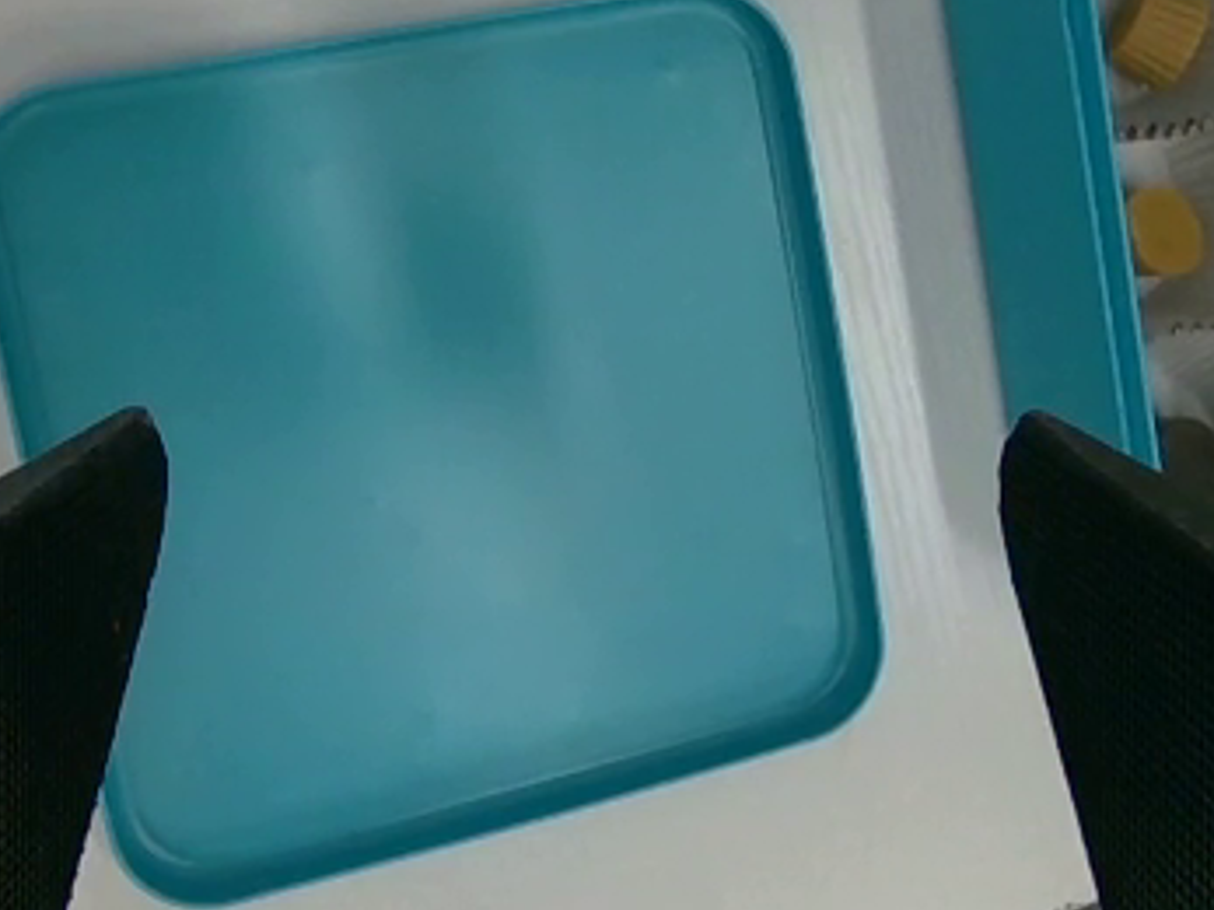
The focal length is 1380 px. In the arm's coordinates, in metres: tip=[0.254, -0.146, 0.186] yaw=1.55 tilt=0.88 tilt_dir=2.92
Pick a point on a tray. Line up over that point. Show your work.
Tray: pixel (463, 306)
Spot straight below the gripper: (414, 342)
Gap right in the image: about 0.012 m
Gap up in the image: about 0.008 m
Image right, in the arm's axes = (cos(yaw), sin(yaw)) = (cos(1.55), sin(1.55)) = (0.021, 1.000)
Image up, in the arm's axes = (-sin(yaw), cos(yaw)) = (-1.000, 0.021)
Move = gap right * image right + gap up * image up = 0.012 * (0.021, 1.000) + 0.008 * (-1.000, 0.021) = (-0.008, 0.012) m
Target = tip + move = (0.254, -0.146) + (-0.008, 0.012) = (0.246, -0.134) m
Distance to move = sqrt((-0.008)^2 + 0.012^2) = 0.014 m
Lined up already (within 0.02 m)? 0.014 < 0.02, so yes
